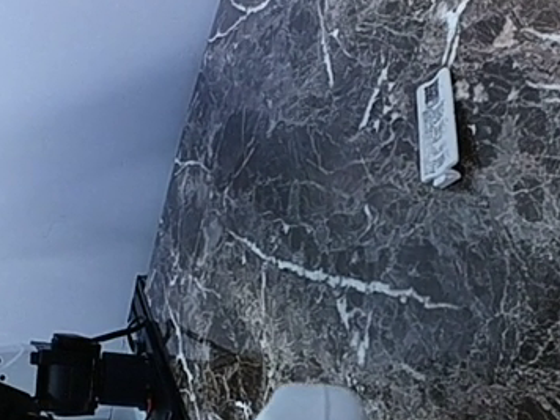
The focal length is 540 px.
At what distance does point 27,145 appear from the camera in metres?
0.656

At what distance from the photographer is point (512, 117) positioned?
206 millimetres

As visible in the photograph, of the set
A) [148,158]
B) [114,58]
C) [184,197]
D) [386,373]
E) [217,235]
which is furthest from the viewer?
[148,158]

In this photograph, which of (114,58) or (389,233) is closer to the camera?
(389,233)

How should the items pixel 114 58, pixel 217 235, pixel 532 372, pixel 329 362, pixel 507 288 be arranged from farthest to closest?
1. pixel 114 58
2. pixel 217 235
3. pixel 329 362
4. pixel 507 288
5. pixel 532 372

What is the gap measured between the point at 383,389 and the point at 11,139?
1.951ft

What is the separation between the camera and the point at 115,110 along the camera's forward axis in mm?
686

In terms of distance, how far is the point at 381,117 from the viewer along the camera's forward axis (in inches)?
11.51

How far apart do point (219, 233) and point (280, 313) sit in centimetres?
15.7

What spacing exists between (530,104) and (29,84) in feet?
2.033

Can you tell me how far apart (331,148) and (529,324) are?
7.27 inches

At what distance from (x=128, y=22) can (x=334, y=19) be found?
0.392 metres

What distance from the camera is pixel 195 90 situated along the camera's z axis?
2.205 ft

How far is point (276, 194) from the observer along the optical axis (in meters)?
0.398

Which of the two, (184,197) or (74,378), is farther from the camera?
(184,197)

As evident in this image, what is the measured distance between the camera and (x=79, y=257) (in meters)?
0.728

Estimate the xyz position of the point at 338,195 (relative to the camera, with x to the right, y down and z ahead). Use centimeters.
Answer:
(3.5, -0.8, 31.8)

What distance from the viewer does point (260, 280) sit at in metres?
0.396

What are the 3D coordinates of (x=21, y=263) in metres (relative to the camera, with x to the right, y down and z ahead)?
(-0.366, 0.070, 0.700)

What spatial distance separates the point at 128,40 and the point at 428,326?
57.8 centimetres

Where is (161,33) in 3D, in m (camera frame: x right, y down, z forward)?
(-0.154, -0.234, 0.676)

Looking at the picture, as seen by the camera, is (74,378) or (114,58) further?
(114,58)

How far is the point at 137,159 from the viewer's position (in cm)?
71.5
